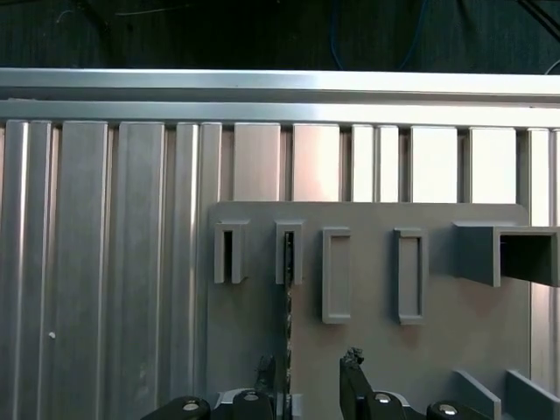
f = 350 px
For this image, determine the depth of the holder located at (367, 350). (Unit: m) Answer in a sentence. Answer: The holder located at (367, 350) has a depth from the camera of 0.224 metres.
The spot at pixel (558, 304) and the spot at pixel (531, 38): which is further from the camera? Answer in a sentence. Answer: Of the spot at pixel (558, 304) and the spot at pixel (531, 38), the more distant from the viewpoint is the spot at pixel (531, 38).
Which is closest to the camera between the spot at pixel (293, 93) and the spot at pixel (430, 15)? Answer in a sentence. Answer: Of the spot at pixel (293, 93) and the spot at pixel (430, 15), the lower depth value goes to the spot at pixel (293, 93).
